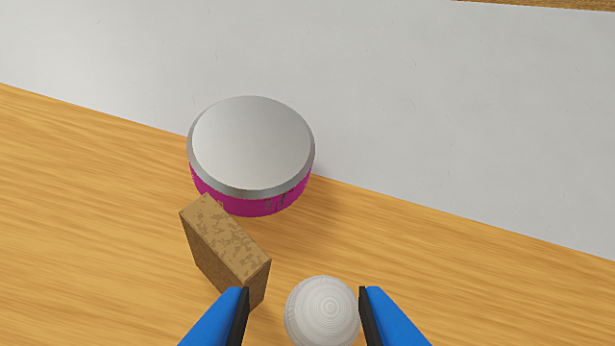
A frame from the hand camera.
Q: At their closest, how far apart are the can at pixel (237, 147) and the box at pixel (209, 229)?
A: approx. 0.9 inches
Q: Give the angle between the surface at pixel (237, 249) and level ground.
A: approx. 0 degrees
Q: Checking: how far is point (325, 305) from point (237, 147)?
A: approx. 4.4 inches
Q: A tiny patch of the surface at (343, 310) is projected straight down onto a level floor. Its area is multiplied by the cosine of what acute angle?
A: approx. 20 degrees
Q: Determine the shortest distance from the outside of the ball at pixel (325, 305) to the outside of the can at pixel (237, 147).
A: approx. 2.1 inches
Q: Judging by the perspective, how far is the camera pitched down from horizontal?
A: approx. 57 degrees
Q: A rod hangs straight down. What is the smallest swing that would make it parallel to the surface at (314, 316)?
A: approx. 65 degrees
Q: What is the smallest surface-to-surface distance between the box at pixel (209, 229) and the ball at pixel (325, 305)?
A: approx. 0.5 inches
